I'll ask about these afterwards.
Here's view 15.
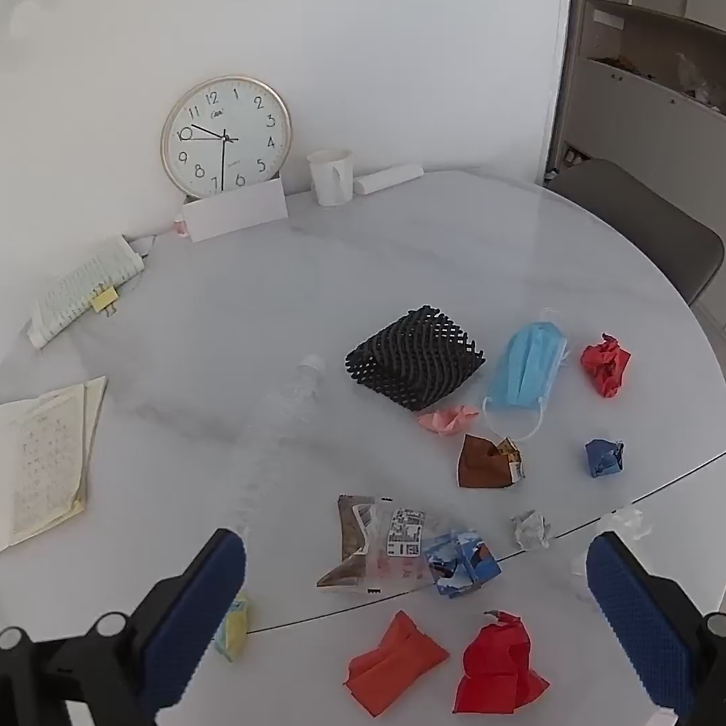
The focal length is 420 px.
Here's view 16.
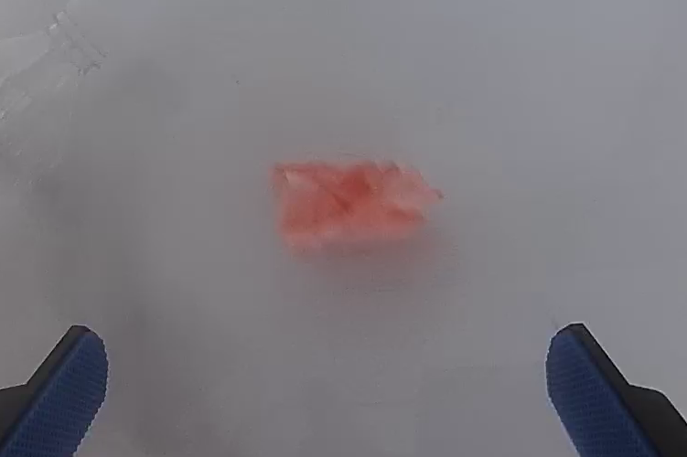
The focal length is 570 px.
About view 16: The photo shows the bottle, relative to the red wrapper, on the left.
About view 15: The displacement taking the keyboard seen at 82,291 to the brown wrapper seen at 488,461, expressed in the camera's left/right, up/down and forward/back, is 68cm right, 28cm down and 16cm back.
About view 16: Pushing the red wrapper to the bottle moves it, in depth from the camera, farther
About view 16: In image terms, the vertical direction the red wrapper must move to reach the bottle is up.
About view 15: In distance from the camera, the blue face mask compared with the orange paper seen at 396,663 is farther.
